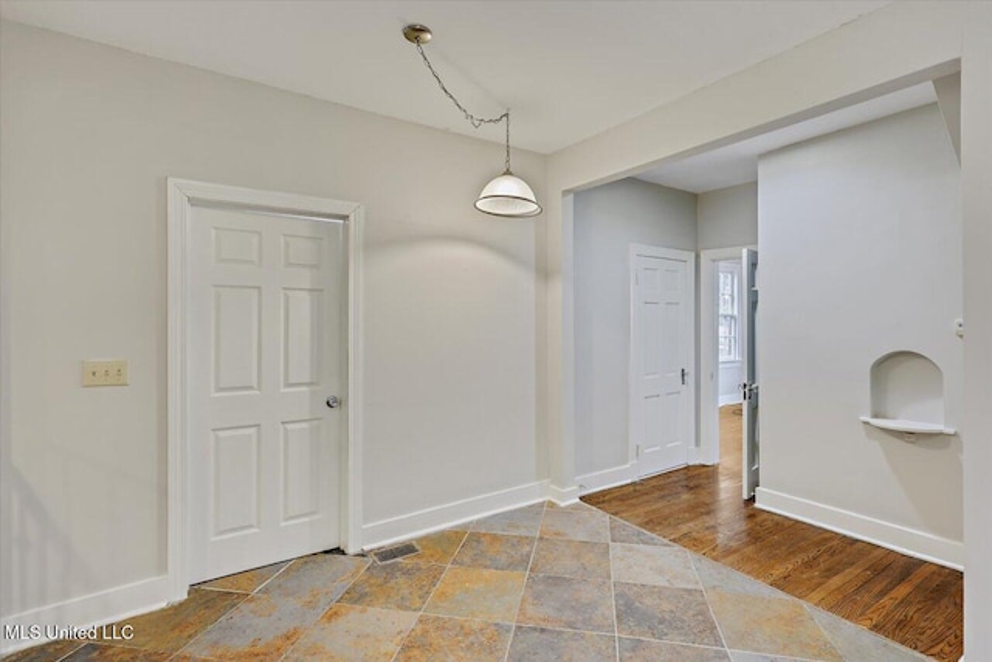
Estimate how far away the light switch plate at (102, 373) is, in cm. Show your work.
Endpoints: (81, 373), (128, 372)
Actual size ≈ 21.7 cm
Size in pixels = sqrt((128 - 81)^2 + (373 - 372)^2) = 47 px
Focal length ≈ 480 px
Distance = focal length * actual size / size in pixels = 480 * 21.7 / 47 = 221.6 cm
